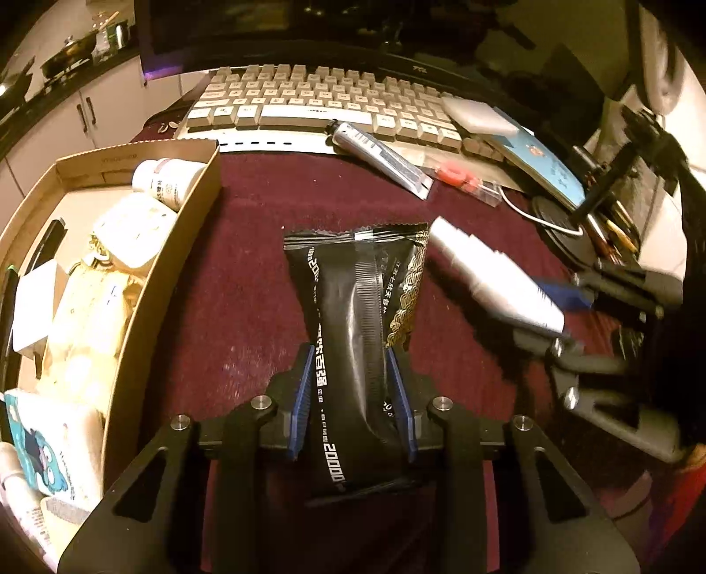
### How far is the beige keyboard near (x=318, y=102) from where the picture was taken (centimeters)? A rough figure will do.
22 cm.

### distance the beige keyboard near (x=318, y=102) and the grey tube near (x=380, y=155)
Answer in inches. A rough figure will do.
4 in.

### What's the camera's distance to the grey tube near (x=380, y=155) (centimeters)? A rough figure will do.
21 cm.

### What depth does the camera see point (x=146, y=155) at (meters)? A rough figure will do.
0.15 m.

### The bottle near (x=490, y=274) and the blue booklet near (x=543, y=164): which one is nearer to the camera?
The bottle.

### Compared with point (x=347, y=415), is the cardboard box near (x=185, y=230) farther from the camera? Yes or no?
Yes.

